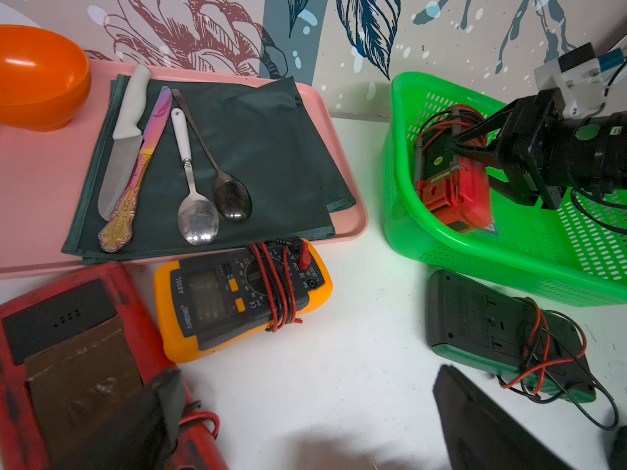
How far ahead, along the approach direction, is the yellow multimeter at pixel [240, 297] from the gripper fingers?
10.1 centimetres in the pointing direction.
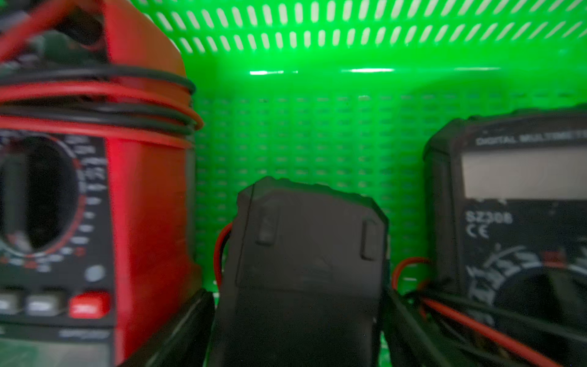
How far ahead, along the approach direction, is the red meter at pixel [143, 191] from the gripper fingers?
0.7 centimetres in the pointing direction.
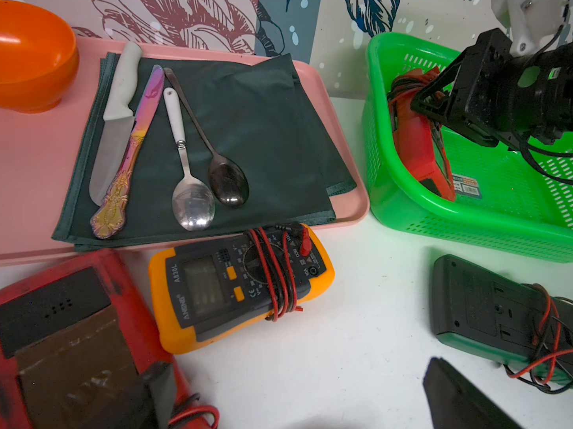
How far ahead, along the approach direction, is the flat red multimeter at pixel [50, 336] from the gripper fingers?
5.1 centimetres in the pointing direction.
